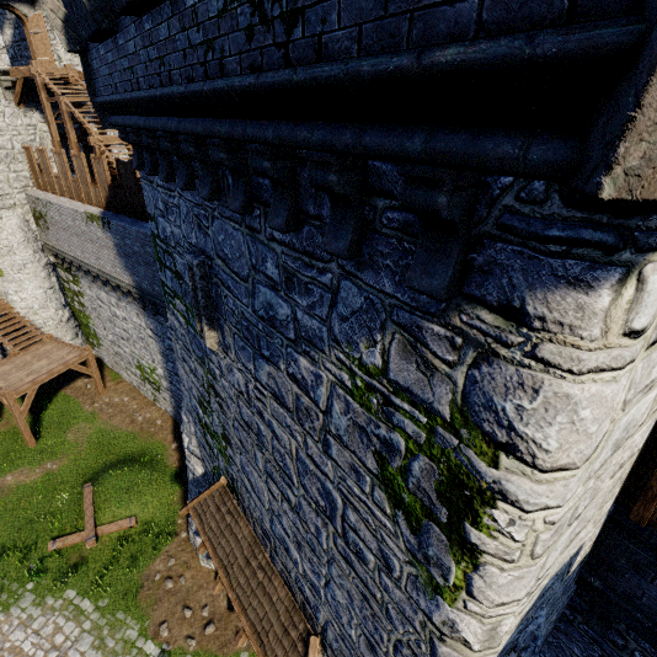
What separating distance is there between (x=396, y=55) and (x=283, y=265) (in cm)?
282

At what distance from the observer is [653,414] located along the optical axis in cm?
396

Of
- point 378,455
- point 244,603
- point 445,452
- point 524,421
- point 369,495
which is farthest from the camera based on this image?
point 244,603

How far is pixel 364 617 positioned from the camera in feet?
18.0

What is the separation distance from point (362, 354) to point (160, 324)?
14909mm

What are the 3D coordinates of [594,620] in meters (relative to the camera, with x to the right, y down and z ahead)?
(4.06, 4.45, 6.25)

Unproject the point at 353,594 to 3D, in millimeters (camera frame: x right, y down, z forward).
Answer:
(343, 3697, 5583)

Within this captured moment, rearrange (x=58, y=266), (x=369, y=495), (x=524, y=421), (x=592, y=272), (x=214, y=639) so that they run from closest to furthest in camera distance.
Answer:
(x=592, y=272) → (x=524, y=421) → (x=369, y=495) → (x=214, y=639) → (x=58, y=266)

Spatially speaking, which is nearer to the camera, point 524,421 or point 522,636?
point 524,421

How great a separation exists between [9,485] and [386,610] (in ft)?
61.3

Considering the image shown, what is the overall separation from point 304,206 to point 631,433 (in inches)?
143

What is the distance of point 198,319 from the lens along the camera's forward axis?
7572mm

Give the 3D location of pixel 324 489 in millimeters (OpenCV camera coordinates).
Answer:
(-65, 2166, 5389)

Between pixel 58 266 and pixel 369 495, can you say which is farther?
pixel 58 266

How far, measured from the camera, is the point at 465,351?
279 centimetres

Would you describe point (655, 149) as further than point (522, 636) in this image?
No

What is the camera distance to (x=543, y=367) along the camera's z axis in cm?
241

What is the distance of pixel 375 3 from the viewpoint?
198 cm

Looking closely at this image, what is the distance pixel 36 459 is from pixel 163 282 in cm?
1392

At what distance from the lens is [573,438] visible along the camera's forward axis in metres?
2.61

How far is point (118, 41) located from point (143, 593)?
606 inches

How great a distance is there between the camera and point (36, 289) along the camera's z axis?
20.7m

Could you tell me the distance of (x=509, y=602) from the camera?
140 inches
